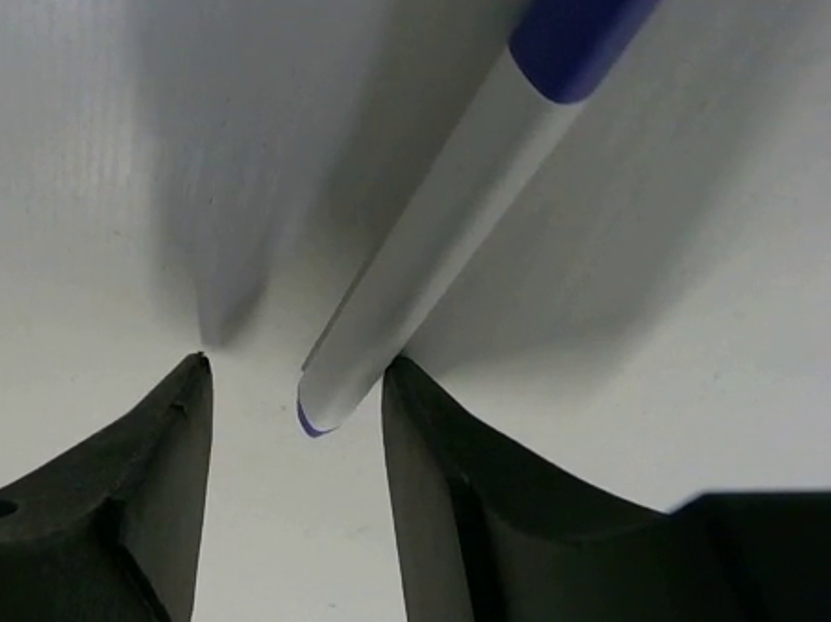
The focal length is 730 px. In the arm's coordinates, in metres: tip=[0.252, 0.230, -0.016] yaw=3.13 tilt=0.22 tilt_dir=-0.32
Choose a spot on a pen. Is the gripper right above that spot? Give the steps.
Pen: pixel (483, 163)
Spot straight below the gripper: (297, 370)
Gap right in the image ≈ 0.028 m
Gap up in the image ≈ 0.056 m
Image right, in the arm's axes = (cos(yaw), sin(yaw)) = (cos(3.13), sin(3.13)) = (-1.000, 0.012)
Image up, in the arm's axes = (-sin(yaw), cos(yaw)) = (-0.012, -1.000)
Move = gap right × image right + gap up × image up = 0.028 × (-1.000, 0.012) + 0.056 × (-0.012, -1.000) = (-0.029, -0.056) m
Target = tip + move = (0.252, 0.230) + (-0.029, -0.056) = (0.223, 0.174) m
Length of the move = √((-0.029)² + (-0.056)²) = 0.063 m
Lined up (within 0.02 m)? 0.063 ≥ 0.02, so no
